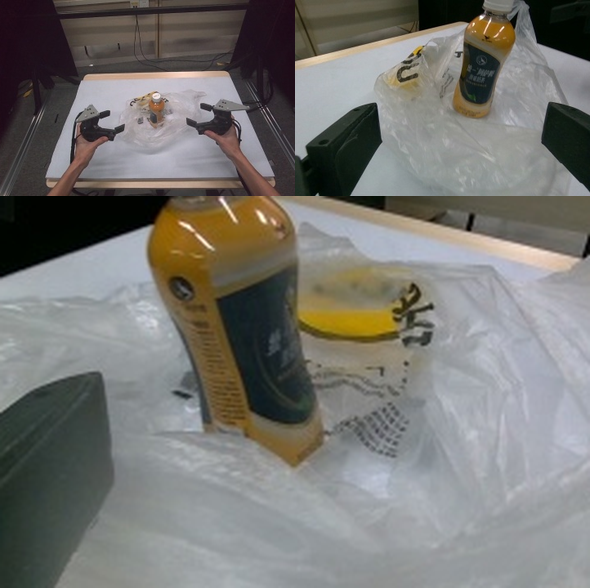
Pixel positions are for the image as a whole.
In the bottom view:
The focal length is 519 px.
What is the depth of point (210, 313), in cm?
19.5
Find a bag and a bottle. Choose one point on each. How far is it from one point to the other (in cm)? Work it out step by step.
Bag: at (339, 546), depth ~ 21.6 cm
Bottle: at (239, 296), depth ~ 19.1 cm
Difference across the image ~ 10.9 cm
Depth difference = 21.6 - 19.1 = 2.5 cm
Straight-line distance = sqrt(difference across the image**2 + depth difference**2) = sqrt(10.9**2 + 2.5**2) = 11.2 cm
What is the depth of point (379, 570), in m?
0.206
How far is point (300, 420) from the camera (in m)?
0.239
